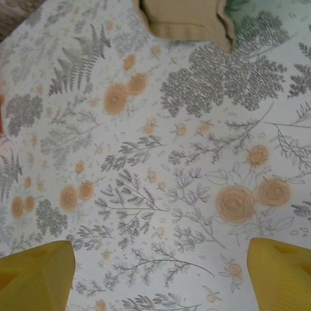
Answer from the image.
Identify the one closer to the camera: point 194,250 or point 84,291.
point 194,250
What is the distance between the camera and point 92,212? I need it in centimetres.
36.8
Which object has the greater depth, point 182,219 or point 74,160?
point 74,160
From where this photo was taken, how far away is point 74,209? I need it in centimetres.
39.0
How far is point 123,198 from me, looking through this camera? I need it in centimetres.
34.0
